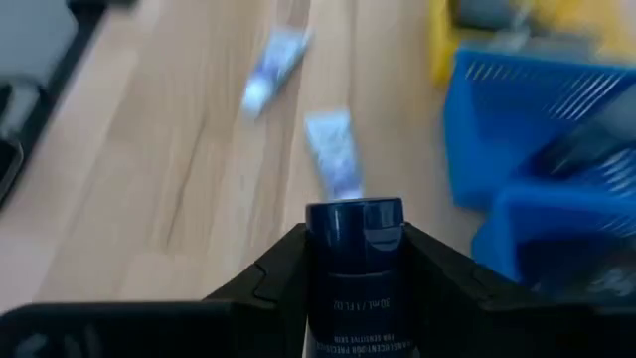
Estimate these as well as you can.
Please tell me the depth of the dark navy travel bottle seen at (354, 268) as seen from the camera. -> 8.4 cm
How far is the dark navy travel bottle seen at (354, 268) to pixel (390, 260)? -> 1.0 cm
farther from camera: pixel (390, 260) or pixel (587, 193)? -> pixel (587, 193)
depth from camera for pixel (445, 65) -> 27.0 cm
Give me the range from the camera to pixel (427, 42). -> 30.7 cm
